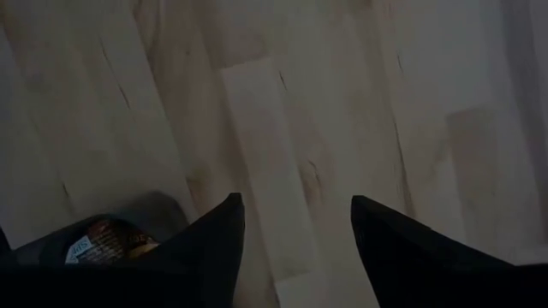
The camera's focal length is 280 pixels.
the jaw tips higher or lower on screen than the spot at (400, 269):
higher
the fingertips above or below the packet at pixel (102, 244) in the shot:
above
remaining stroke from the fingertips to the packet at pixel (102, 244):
6.0 cm
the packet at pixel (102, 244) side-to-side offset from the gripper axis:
left 13.0 cm
